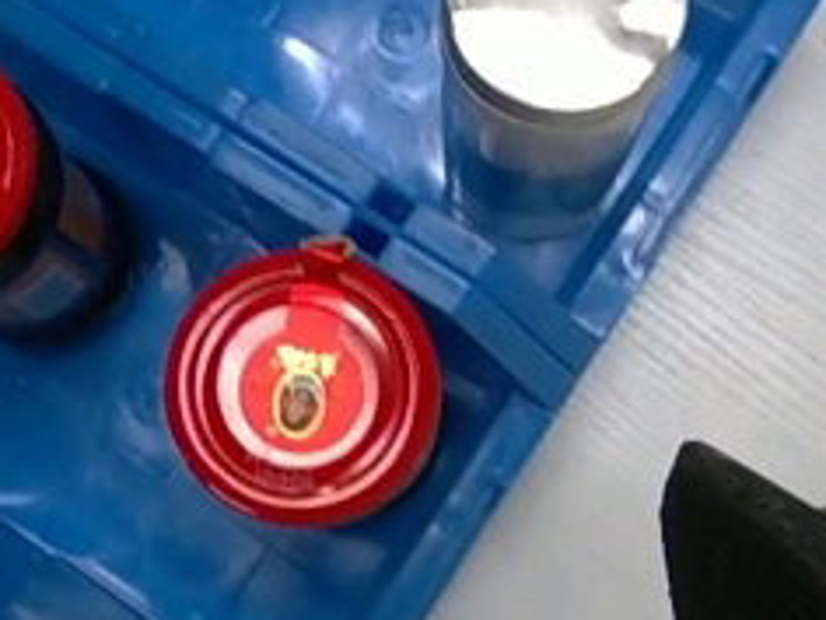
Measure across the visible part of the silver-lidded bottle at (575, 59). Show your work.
Physical span ≈ 5.2 cm
Opposite edges: (446, 59), (673, 59)
Apparent span = 673 - 446 = 227 px
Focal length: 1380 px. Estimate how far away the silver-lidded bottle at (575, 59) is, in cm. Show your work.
Depth = focal length × physical span / apparent span = 1380 × 5.2 / 227 = 31.6 cm
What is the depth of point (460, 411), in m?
0.432
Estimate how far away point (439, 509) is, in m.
0.400
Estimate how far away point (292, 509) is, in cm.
32.2
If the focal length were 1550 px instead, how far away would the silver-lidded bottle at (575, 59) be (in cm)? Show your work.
Depth = focal length × physical span / apparent span = 1550 × 5.2 / 227 = 35.5 cm
